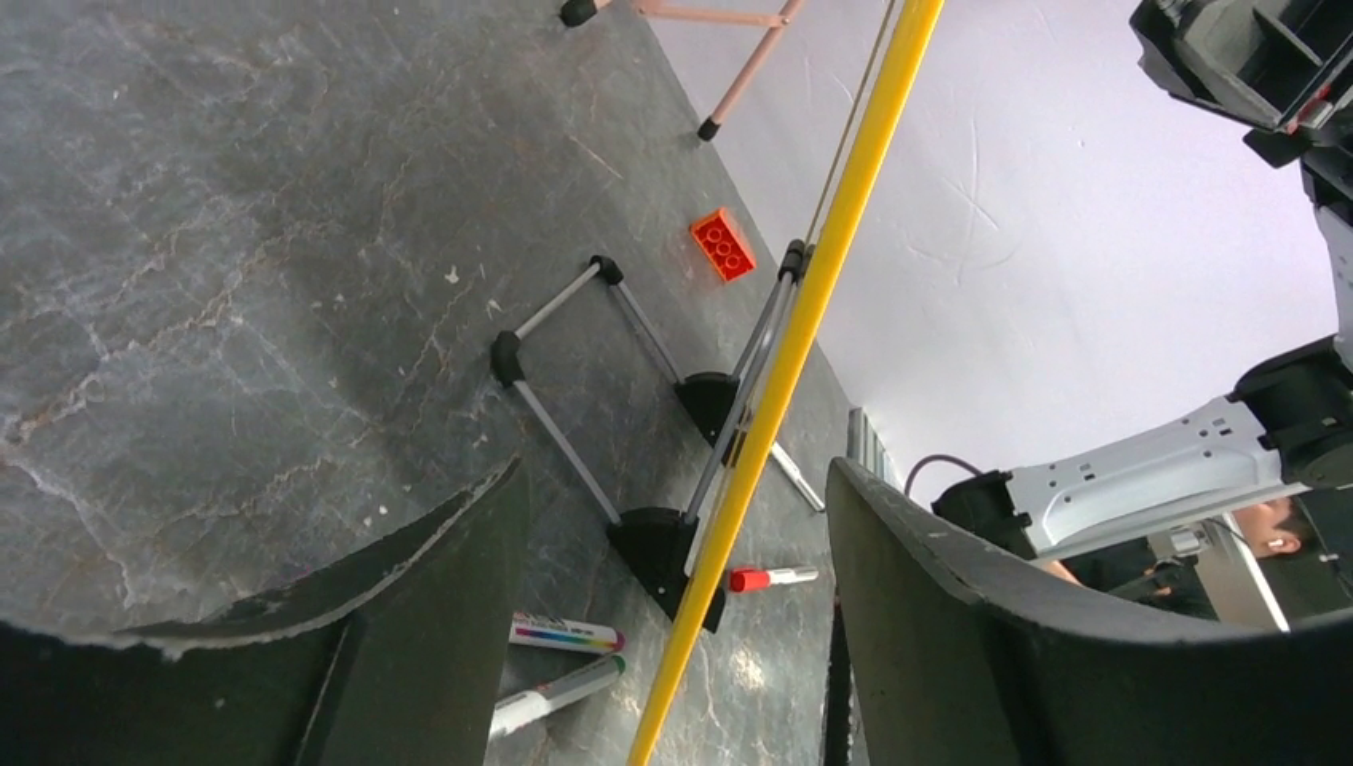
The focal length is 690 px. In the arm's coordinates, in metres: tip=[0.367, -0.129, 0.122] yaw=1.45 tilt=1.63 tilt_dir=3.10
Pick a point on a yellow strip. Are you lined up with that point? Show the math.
Yellow strip: pixel (899, 67)
Where the gripper would land if lowered straight down: (353, 622)
Error right in the picture ≈ -0.033 m, ignoring height (the point only appears right of the landing spot because of the viewpoint)
Error up in the picture ≈ 0.034 m
Picture right, in the arm's axes = (cos(yaw), sin(yaw)) = (cos(1.45), sin(1.45)) = (0.121, 0.993)
Picture up, in the arm's axes = (-sin(yaw), cos(yaw)) = (-0.993, 0.121)
Move = error right × picture right + error up × picture up = -0.033 × (0.121, 0.993) + 0.034 × (-0.993, 0.121) = (-0.038, -0.029) m
New position = tip + move = (0.367, -0.129) + (-0.038, -0.029) = (0.329, -0.158) m
Distance to move = √((-0.038)² + (-0.029)²) = 0.048 m
Lined up (within 0.02 m)? 0.048 ≥ 0.02, so no
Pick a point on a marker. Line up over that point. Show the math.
Marker: pixel (528, 706)
Where the gripper would land if lowered straight down: (353, 622)
Error right in the picture ≈ 0.065 m
Error up in the picture ≈ -0.005 m
Picture right, in the arm's axes = (cos(yaw), sin(yaw)) = (cos(1.45), sin(1.45)) = (0.121, 0.993)
Picture up, in the arm's axes = (-sin(yaw), cos(yaw)) = (-0.993, 0.121)
Move = error right × picture right + error up × picture up = 0.065 × (0.121, 0.993) + (-0.005) × (-0.993, 0.121) = (0.013, 0.064) m
New position = tip + move = (0.367, -0.129) + (0.013, 0.064) = (0.380, -0.065) m
Distance to move = √(0.013² + 0.064²) = 0.065 m
Lined up before moving (within 0.02 m)? 0.065 ≥ 0.02, so no
